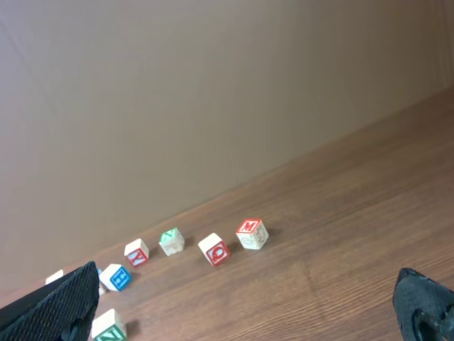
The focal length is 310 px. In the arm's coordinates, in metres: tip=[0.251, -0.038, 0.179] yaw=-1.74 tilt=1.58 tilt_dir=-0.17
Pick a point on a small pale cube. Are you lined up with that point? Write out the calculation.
Small pale cube: pixel (172, 240)
Going straight down, the gripper lands: below the picture
Error right in the picture ≈ -0.206 m
Error up in the picture ≈ 0.335 m
Picture right, in the arm's axes = (cos(yaw), sin(yaw)) = (cos(-1.74), sin(-1.74)) = (-0.168, -0.986)
Picture up, in the arm's axes = (-sin(yaw), cos(yaw)) = (0.986, -0.168)
Move = error right × picture right + error up × picture up = -0.206 × (-0.168, -0.986) + 0.335 × (0.986, -0.168) = (0.365, 0.147) m
Target = tip + move = (0.251, -0.038) + (0.365, 0.147) = (0.616, 0.109) m
Length of the move = √(0.365² + 0.147²) = 0.393 m
Lined up (within 0.02 m)? 0.393 ≥ 0.02, so no
